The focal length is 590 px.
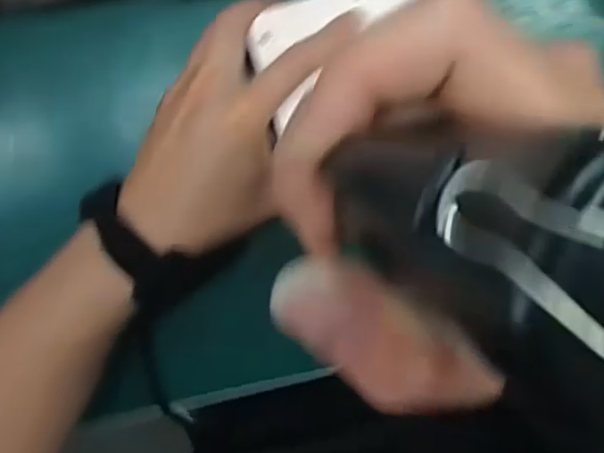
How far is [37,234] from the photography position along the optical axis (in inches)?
18.42

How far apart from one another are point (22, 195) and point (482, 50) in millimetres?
428

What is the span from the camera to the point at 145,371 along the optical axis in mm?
395

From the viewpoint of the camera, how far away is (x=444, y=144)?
0.436 ft

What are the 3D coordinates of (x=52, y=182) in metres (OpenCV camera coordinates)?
(-0.207, -0.039, 0.474)

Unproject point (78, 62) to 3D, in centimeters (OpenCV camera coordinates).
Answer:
(-19.1, -14.0, 47.2)

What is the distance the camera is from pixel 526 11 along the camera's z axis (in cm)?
36.9

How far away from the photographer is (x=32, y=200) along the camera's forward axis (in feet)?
1.51

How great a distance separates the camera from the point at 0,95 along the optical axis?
0.43 m

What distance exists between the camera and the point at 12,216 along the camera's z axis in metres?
0.45

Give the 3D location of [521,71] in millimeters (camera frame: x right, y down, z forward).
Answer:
(43, -31, 116)

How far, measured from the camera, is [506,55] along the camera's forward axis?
11.4cm

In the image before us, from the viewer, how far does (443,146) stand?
5.23 inches
